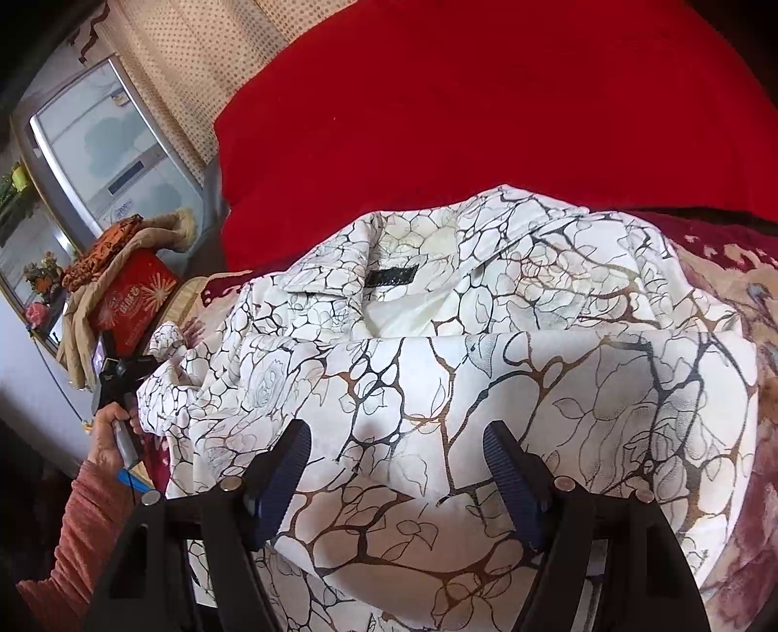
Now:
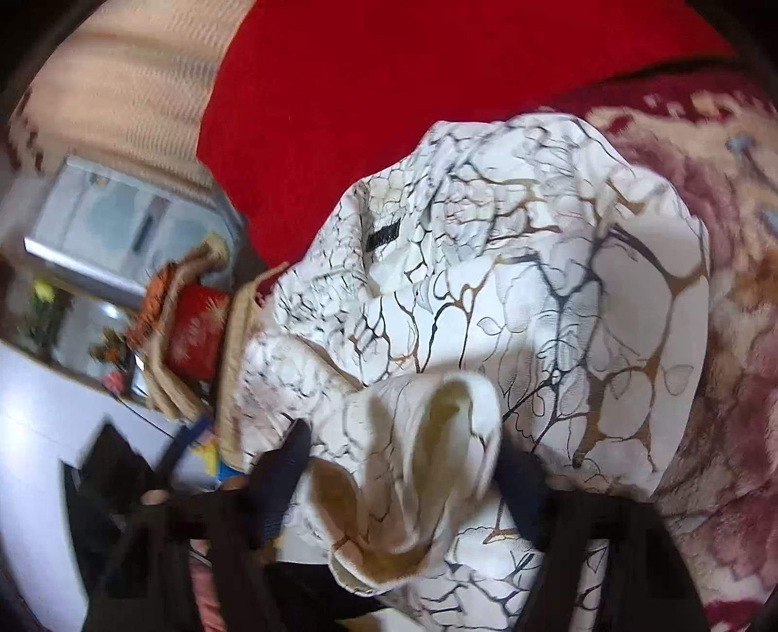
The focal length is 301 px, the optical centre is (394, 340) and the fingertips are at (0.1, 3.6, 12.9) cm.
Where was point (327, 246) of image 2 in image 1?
[326, 263]
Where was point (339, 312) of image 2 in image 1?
[316, 340]
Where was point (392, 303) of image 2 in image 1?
[422, 350]
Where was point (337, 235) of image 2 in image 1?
[340, 256]
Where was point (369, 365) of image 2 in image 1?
[372, 418]
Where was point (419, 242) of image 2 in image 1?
[461, 295]
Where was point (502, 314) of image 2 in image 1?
[592, 398]
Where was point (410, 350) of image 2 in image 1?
[434, 413]
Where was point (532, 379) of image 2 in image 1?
[618, 470]
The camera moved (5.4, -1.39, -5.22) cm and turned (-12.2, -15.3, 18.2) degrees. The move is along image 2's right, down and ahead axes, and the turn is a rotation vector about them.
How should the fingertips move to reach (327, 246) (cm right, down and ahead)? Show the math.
Same point in image 1: (326, 263)
Lens distortion: small
With the camera's turn undone = (326, 263) rotated by (12.2, 15.3, -18.2) degrees = (373, 209)
Shift in x = 373 − 327 = 46 px
Pixels from centre = 373 − 394 = -21 px
Depth = (focal length × move right − pixels from centre × move ahead) / shift = (301 × 5.4 − (-21) × (-5.22)) / 46 = (1625.4 − 109.62) / 46 = 1515.78 / 46 = 33.0 cm
Right of the camera ≈ -7.7 cm
Down from the camera ≈ -10.9 cm
Offset = (right, down, depth) − fingertips = (-7.7, -10.9, 33.0) − (0.1, 3.6, 12.9) = (-7.8, -14.5, 20.1) cm
Would closing now pinch that exact spot? no
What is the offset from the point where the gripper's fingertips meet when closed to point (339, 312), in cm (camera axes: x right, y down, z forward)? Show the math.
Same point in image 1: (316, 340)
Lens distortion: small
With the camera's turn undone = (316, 340) rotated by (12.2, 15.3, -18.2) degrees = (390, 288)
Shift in x = 390 − 339 = 51 px
Pixels from centre = 390 − 394 = -4 px
Depth = (focal length × move right − pixels from centre × move ahead) / shift = (301 × 5.4 − (-4) × (-5.22)) / 51 = (1625.4 − 20.88) / 51 = 1604.52 / 51 = 31.5 cm
Right of the camera = (x − centre x) × depth / focal length = (339 − 394) × 31.5 / 301 = -5.8 cm
Down from the camera = (y − centre y) × depth / focal length = (312 − 340) × 31.5 / 301 = -2.9 cm
Offset = (right, down, depth) − fingertips = (-5.8, -2.9, 31.5) − (0.1, 3.6, 12.9) = (-5.9, -6.5, 18.6) cm
Would closing now pinch that exact spot? no
